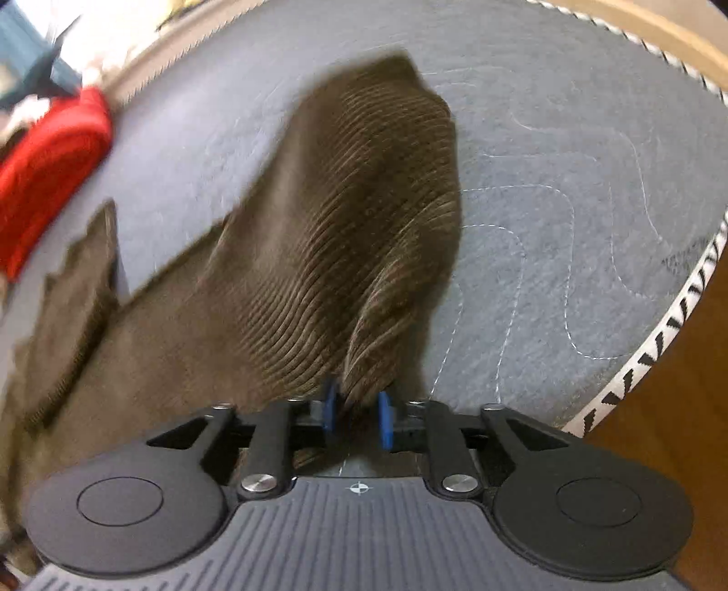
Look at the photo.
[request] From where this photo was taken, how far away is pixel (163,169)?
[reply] The distance between the lens and pixel (163,169) is 447 mm.
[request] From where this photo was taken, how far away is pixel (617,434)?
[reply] The distance between the lens and pixel (617,434) is 127 mm.
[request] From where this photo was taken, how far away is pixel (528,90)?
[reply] The distance between the lens and pixel (528,90) is 252 mm.
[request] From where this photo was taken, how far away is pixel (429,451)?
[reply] The distance between the lens and pixel (429,451) is 70 mm.
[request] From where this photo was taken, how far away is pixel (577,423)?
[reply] The distance between the lens and pixel (577,423) is 138 mm.
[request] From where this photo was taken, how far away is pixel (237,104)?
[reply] The distance between the lens and pixel (237,104) is 447 mm.
